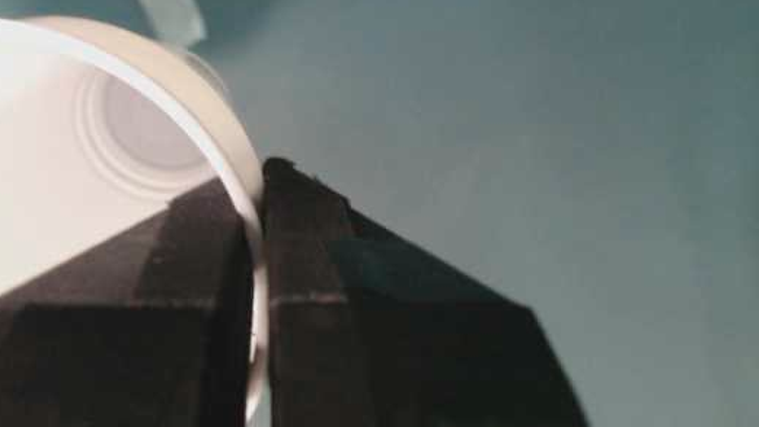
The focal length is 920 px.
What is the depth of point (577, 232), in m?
0.250
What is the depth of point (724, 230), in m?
0.247
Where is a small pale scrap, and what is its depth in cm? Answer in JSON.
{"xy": [168, 2], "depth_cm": 22.9}
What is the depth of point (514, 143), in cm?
24.0
